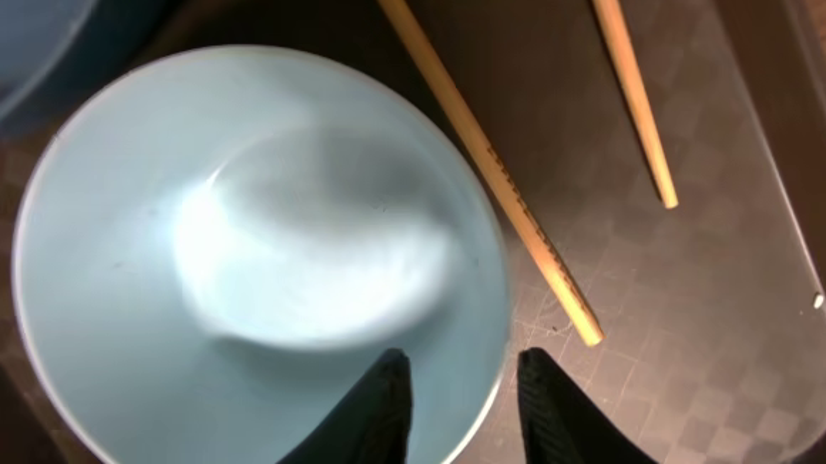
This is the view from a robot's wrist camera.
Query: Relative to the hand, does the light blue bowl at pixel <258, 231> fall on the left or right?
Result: Left, judging by the image.
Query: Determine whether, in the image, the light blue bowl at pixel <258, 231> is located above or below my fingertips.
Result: In the image, the light blue bowl at pixel <258, 231> is above the fingertips.
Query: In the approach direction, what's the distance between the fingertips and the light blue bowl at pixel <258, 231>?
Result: About 5.1 cm along the axis.
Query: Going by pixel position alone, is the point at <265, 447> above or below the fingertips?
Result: In the image, the point at <265, 447> is below the fingertips.
